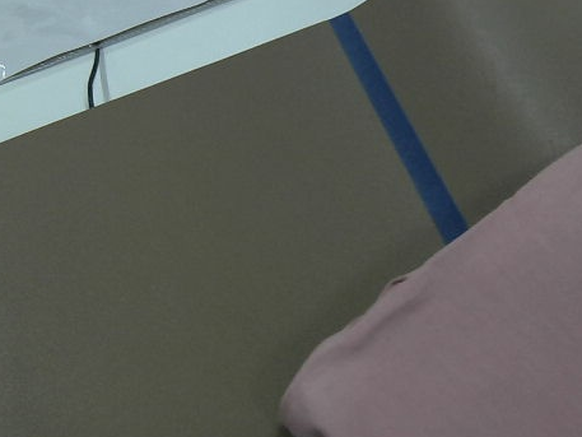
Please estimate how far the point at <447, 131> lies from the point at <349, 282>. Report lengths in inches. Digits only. 3.0
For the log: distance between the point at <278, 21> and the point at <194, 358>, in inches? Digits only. 11.7
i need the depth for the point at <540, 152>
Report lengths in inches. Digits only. 9.1
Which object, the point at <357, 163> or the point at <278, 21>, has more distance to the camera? point at <278, 21>
